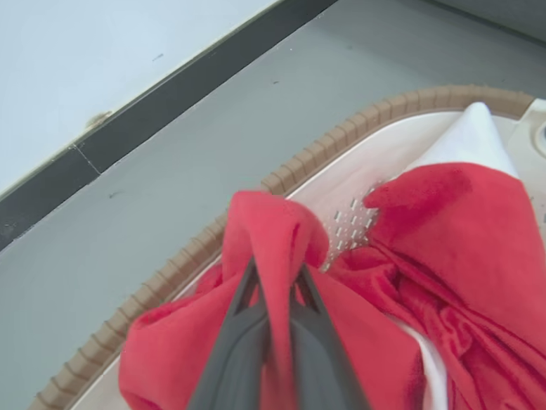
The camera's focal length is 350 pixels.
From where the picture was taken, pixel (264, 151) is about 36.8 cm away.
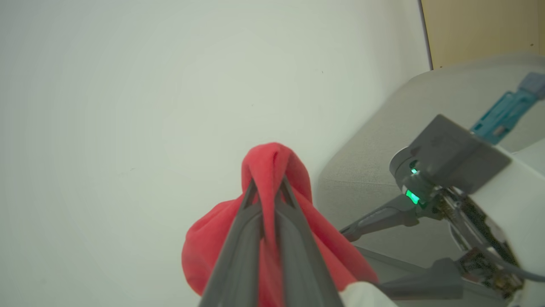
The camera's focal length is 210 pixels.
From where the picture was taken, pixel (250, 63) is about 52.8 cm away.
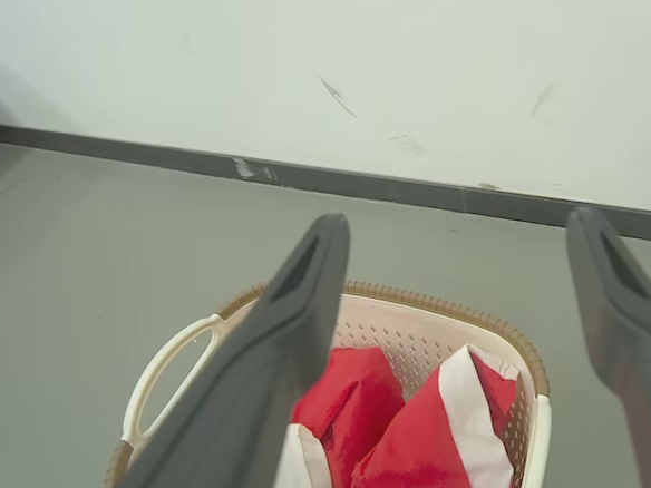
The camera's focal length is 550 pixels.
From where the picture was taken, pixel (12, 13) is about 87.2 cm away.
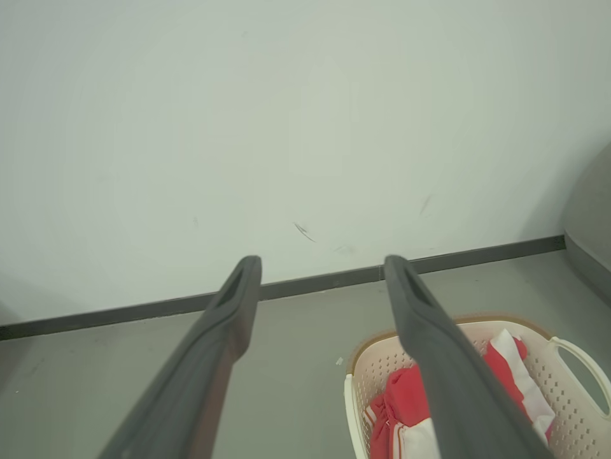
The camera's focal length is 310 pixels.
From where the picture was taken, pixel (438, 128) is about 52.4 cm away.
